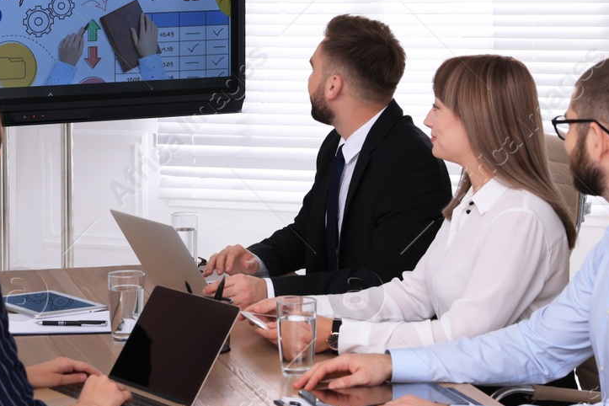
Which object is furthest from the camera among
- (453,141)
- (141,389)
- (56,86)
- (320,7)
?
(320,7)

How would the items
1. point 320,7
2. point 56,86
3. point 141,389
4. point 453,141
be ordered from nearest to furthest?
point 141,389 < point 453,141 < point 56,86 < point 320,7

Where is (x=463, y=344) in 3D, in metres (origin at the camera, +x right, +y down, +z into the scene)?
(0.29, 0.26, 2.17)

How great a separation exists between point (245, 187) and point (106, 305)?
3.16 meters

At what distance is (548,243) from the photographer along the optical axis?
7.96ft

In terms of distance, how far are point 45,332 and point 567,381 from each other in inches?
48.0

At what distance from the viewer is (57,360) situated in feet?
6.61

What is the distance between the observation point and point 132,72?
465cm

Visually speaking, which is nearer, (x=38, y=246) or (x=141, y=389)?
(x=141, y=389)

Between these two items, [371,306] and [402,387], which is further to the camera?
[371,306]

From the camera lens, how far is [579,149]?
2037 millimetres

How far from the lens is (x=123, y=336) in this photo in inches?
89.6

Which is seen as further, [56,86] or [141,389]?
[56,86]

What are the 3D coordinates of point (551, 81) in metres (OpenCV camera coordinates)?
(1.12, -0.56, 5.32)

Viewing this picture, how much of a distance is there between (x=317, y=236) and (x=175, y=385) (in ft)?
4.68

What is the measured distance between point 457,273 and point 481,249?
85 millimetres

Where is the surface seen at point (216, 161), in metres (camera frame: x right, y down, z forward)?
(-0.44, -0.21, 5.67)

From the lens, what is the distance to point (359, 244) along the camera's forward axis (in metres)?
3.07

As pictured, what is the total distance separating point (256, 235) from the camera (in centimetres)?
564

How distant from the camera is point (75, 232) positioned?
571 centimetres

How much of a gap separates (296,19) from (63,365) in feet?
12.1

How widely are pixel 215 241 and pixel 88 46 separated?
1467mm

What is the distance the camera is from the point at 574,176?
6.82ft
